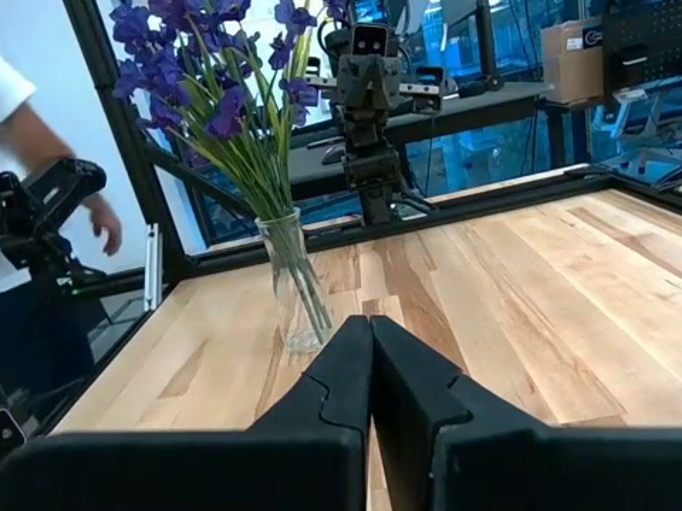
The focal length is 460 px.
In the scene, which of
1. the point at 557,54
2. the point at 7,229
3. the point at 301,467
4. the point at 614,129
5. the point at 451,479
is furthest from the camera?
the point at 614,129

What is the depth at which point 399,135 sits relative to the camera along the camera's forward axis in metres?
1.065

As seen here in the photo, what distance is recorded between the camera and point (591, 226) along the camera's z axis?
1.998ft

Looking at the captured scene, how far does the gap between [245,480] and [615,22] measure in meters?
2.499

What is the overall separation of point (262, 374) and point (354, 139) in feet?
1.289

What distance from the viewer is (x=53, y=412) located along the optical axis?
0.472 m

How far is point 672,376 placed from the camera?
33.0 centimetres

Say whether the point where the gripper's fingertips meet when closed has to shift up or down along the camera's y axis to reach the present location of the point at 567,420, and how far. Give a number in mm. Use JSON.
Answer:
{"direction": "down", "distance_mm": 93}

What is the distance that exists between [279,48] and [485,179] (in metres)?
3.156

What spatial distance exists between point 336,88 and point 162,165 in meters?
0.328

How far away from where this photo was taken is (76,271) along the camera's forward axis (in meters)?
0.845

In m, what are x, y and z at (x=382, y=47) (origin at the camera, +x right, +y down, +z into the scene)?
(0.051, -0.252, 0.559)

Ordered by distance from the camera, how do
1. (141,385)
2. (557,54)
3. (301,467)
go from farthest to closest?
(557,54) > (141,385) > (301,467)

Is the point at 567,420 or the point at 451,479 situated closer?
the point at 451,479

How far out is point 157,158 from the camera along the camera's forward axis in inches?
28.49

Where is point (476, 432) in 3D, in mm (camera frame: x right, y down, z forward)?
(17, 22, 57)

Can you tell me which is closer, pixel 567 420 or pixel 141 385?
pixel 567 420

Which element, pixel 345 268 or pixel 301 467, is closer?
pixel 301 467

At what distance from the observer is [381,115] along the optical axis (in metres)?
0.670

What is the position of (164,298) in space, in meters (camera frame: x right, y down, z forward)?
(-0.283, 0.069, 0.731)

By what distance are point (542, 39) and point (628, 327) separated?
2411 mm

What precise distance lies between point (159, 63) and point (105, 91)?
420 mm

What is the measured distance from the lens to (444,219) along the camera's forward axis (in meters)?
0.754

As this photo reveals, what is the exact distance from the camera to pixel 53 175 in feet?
2.761

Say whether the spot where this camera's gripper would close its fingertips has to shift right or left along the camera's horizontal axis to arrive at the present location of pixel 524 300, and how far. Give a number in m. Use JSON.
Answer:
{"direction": "right", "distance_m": 0.179}

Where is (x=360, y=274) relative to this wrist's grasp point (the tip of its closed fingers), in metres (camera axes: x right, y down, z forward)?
(0.018, 0.008, 0.529)

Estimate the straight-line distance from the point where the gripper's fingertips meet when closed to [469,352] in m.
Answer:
0.327
